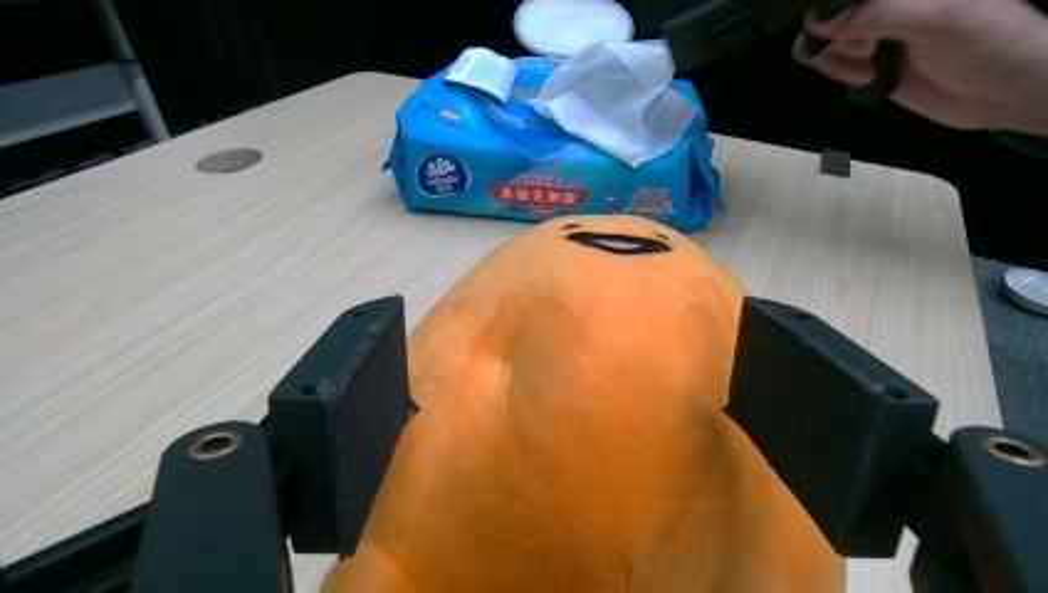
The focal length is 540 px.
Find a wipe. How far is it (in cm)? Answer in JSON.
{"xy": [609, 100], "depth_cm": 31.3}
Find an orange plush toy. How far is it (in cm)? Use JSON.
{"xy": [579, 480], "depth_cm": 9.0}
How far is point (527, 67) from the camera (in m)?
0.368
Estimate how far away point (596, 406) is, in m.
0.092
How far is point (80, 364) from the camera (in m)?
0.250
